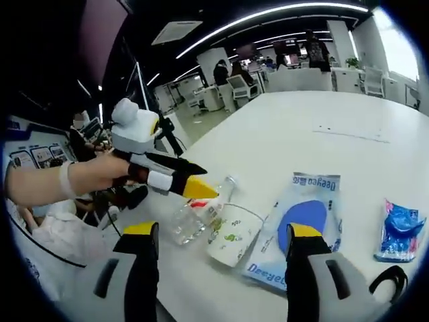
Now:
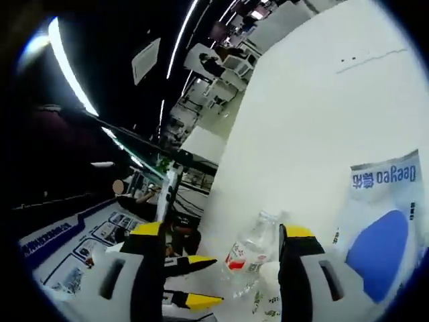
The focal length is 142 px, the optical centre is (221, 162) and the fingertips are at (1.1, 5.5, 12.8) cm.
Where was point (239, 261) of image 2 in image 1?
[203, 202]
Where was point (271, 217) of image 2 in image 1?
[234, 182]
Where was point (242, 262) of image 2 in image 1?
[206, 202]
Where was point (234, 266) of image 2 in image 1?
[197, 205]
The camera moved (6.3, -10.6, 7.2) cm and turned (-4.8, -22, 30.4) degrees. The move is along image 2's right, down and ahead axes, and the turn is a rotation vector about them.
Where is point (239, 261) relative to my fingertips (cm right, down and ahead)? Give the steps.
In image 1: (203, 202)
Lens distortion: too large to triangulate
Depth ≈ 15.6 cm
Right of the camera ≈ 2.5 cm
Down from the camera ≈ 13.4 cm
Offset = (right, down, depth) − fingertips = (2.5, 13.4, 15.6) − (1.1, 5.5, 12.8) = (1.4, 7.9, 2.8) cm
Between the fingers? no
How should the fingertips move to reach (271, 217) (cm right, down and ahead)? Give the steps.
In image 1: (234, 182)
Lens distortion: too large to triangulate
Depth ≈ 17.4 cm
Right of the camera ≈ 6.9 cm
Down from the camera ≈ 7.5 cm
Offset = (right, down, depth) − fingertips = (6.9, 7.5, 17.4) − (1.1, 5.5, 12.8) = (5.8, 2.0, 4.6) cm
Between the fingers? no
